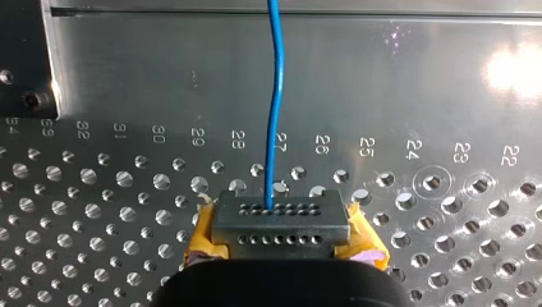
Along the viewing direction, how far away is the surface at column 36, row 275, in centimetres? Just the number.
22.8

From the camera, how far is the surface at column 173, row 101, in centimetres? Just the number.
18.2

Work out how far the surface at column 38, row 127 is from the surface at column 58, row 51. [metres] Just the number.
0.041

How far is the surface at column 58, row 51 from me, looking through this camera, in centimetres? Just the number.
18.3

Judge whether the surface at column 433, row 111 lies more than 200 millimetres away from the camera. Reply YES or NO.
NO.

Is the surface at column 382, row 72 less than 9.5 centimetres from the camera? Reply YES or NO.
NO.

